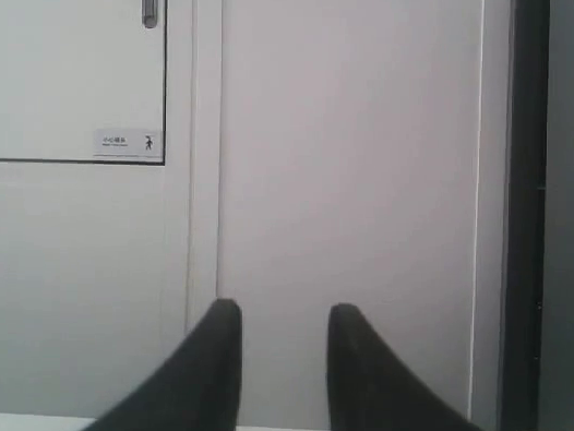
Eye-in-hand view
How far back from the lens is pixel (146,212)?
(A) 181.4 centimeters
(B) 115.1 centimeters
(B) 115.1 centimeters
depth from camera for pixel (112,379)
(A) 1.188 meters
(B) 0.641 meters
(A) 1.188 meters
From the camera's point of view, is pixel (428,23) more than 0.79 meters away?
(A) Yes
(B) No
(A) Yes
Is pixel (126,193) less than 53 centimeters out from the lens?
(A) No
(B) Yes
(A) No
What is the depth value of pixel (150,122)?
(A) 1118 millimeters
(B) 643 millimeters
(A) 1118 millimeters
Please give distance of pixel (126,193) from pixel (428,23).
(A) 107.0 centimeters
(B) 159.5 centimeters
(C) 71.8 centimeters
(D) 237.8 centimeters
(C) 71.8 centimeters
